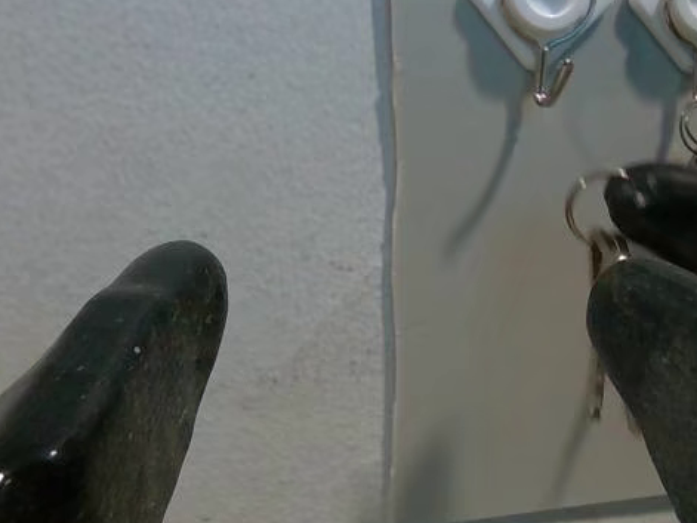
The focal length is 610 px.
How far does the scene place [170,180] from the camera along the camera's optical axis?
0.645 ft

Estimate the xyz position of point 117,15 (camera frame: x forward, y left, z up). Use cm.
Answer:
(18.1, 7.1, 7.6)

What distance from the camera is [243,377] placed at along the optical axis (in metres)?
0.217

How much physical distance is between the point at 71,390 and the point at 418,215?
0.159 meters

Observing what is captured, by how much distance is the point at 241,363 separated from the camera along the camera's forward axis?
0.708ft

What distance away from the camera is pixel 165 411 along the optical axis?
77 mm

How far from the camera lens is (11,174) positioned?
0.621 ft

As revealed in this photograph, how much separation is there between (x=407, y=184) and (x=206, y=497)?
0.138 meters

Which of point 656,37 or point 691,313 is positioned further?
point 656,37

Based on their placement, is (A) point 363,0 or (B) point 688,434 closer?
(B) point 688,434

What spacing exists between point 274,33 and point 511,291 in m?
0.124

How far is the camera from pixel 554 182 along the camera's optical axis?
0.693ft

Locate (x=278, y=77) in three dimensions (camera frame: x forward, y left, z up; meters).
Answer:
(0.193, 0.022, 0.060)

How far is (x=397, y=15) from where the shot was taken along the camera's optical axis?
0.192 m

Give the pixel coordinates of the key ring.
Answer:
(580, 202)

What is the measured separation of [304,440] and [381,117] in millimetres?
122

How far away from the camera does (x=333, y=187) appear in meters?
0.204

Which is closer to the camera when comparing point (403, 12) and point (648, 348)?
point (648, 348)
